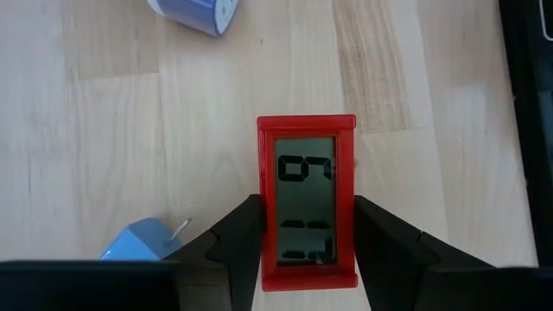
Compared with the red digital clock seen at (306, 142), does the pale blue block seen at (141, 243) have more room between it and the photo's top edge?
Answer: Yes
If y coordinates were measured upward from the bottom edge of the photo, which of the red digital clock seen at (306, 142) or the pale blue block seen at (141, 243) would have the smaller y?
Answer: The pale blue block
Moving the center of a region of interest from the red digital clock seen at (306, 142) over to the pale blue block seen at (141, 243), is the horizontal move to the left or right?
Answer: Left
